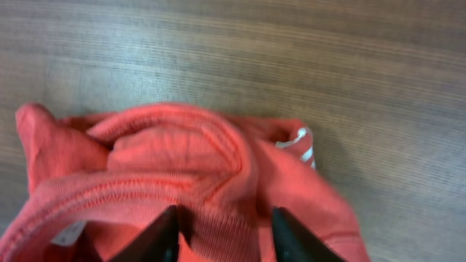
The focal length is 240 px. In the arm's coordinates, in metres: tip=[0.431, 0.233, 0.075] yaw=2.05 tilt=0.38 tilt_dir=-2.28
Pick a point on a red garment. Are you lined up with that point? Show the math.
Red garment: at (127, 163)
Where the gripper would land: (230, 217)
Offset right in the image ~ -0.057 m
Offset up in the image ~ 0.016 m
Image right, in the arm's axes = (cos(yaw), sin(yaw)) = (cos(2.05), sin(2.05)) = (-0.461, 0.887)
Image up, in the arm's axes = (-sin(yaw), cos(yaw)) = (-0.887, -0.461)
Move = offset right * image right + offset up * image up = -0.057 * (-0.461, 0.887) + 0.016 * (-0.887, -0.461) = (0.012, -0.058) m
New position = tip + move = (0.431, 0.233) + (0.012, -0.058) = (0.443, 0.175) m
Distance to move = sqrt(0.012**2 + (-0.058)**2) = 0.059 m
Lined up (within 0.02 m)? 0.059 >= 0.02, so no
